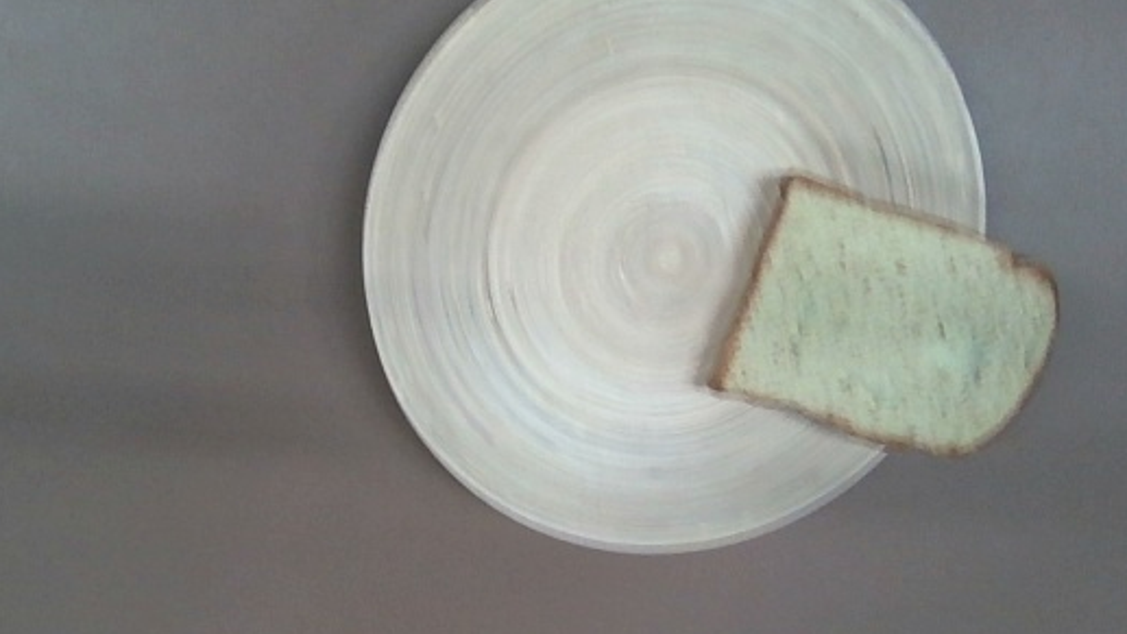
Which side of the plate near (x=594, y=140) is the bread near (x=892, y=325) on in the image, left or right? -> right
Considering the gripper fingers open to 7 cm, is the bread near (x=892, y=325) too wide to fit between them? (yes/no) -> Yes.
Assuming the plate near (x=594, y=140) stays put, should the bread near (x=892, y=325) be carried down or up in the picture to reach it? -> up
